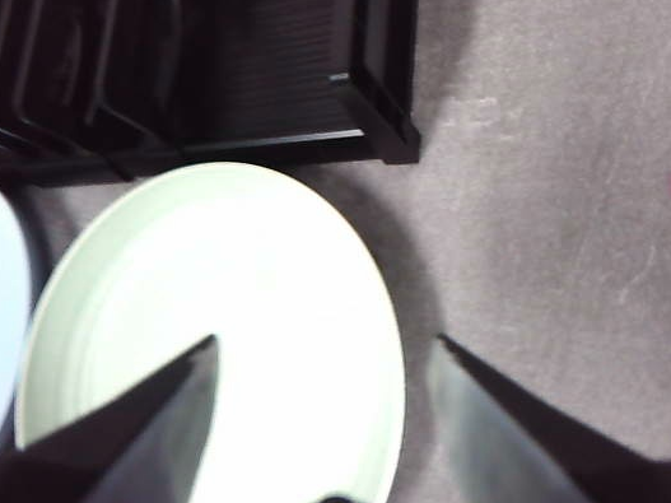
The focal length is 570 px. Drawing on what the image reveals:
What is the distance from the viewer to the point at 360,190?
0.863ft

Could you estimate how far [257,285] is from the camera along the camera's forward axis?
275 mm

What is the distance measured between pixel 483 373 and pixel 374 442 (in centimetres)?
12.7

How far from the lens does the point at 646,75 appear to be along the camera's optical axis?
8.71 inches

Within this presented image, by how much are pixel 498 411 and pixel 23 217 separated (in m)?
0.314

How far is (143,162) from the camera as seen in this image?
0.300 metres

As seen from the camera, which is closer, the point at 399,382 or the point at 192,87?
the point at 399,382

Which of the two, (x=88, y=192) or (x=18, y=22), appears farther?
(x=88, y=192)

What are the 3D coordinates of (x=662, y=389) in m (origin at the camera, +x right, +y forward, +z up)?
(0.112, 0.200, -0.047)

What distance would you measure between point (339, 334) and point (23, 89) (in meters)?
0.178

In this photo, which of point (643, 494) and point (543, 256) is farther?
point (543, 256)

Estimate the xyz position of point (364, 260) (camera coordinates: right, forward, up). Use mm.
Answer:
(12, 225, -3)

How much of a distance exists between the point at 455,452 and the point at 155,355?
21.1 cm

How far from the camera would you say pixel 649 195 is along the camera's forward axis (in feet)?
0.698

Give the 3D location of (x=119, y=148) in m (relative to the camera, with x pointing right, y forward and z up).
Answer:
(-0.115, 0.303, 0.055)

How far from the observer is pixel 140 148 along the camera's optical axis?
290 mm

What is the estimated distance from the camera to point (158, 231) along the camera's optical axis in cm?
29.5

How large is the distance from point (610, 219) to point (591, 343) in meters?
0.047

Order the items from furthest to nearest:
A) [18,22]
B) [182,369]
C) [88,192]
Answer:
[88,192], [18,22], [182,369]

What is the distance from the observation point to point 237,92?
0.295m

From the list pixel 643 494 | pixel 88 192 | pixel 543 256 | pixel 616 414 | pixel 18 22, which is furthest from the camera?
pixel 88 192

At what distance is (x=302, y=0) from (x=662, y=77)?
0.170 m

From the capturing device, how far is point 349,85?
0.619ft
